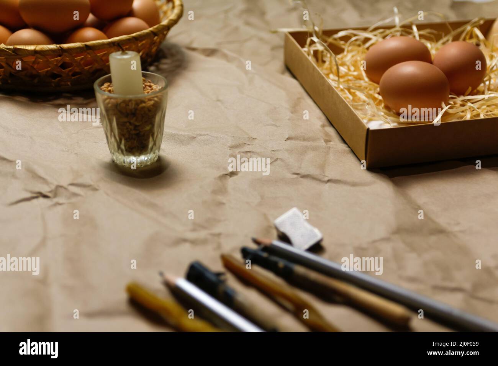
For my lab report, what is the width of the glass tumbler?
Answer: about 1.8 inches
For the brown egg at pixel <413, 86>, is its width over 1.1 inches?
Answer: yes
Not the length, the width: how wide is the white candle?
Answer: about 0.9 inches
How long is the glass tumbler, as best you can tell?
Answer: about 2.7 inches
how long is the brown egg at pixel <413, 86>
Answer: about 2.2 inches
